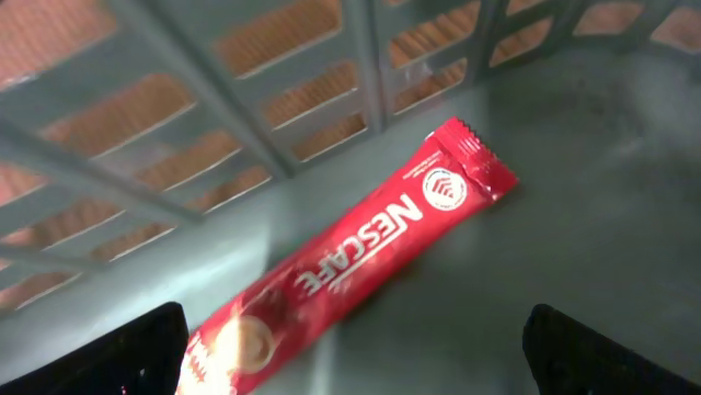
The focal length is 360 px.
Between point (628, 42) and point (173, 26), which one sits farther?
point (628, 42)

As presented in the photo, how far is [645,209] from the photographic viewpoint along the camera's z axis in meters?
0.118

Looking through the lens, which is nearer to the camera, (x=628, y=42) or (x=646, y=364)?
(x=646, y=364)

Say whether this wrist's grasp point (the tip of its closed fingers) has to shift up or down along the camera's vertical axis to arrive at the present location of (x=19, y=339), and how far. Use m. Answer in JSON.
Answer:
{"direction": "down", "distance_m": 0.020}

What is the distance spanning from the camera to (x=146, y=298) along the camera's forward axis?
0.131 metres

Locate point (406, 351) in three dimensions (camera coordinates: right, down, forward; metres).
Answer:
(0.018, 0.051, 0.118)

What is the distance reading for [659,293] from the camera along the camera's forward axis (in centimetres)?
11.2

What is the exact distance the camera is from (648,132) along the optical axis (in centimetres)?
12.4

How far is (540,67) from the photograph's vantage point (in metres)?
0.134

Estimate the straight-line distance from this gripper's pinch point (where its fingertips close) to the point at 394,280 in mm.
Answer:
32

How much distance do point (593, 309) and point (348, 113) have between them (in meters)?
0.101

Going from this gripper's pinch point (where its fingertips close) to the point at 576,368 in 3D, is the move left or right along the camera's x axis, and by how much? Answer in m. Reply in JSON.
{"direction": "right", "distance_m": 0.049}

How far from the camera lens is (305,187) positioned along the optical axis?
0.433ft

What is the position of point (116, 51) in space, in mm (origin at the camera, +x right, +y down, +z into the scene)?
(-43, -27, 64)

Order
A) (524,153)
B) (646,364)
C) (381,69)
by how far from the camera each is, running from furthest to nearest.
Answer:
1. (524,153)
2. (381,69)
3. (646,364)

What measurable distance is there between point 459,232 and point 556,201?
3.5 centimetres

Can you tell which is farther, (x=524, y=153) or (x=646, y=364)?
(x=524, y=153)

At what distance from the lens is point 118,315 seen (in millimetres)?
130

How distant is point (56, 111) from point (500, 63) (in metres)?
0.133

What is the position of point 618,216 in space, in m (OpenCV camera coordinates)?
(0.090, 0.006, 0.119)

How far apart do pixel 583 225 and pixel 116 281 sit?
0.170 metres

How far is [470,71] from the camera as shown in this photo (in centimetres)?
13.0

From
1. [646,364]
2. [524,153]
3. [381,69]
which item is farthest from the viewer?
[524,153]

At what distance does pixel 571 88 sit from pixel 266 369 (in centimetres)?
14.7

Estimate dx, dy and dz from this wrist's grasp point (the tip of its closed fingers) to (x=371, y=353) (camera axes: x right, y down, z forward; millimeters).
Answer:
(7, 18, 24)

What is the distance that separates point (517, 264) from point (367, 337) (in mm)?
56

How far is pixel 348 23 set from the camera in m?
0.084
